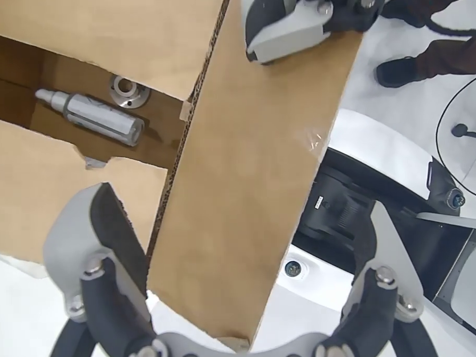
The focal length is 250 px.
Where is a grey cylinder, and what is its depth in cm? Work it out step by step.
Pixel: (88, 114)
Edges: (36, 91), (140, 135)
Apparent size = sqrt((140 - 36)^2 + (135 - 91)^2) = 113 px
Physical size ≈ 14.5 cm
Depth = focal length * physical size / apparent size = 250 * 14.5 / 113 = 32.1 cm
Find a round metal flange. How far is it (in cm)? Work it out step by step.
Pixel: (127, 88)
Edges: (110, 87), (146, 101)
Apparent size = sqrt((146 - 110)^2 + (101 - 87)^2) = 39 px
Physical size ≈ 5.4 cm
Depth = focal length * physical size / apparent size = 250 * 5.4 / 39 = 34.6 cm
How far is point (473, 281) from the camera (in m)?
0.400
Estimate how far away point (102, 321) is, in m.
0.063
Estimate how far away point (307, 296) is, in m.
0.748
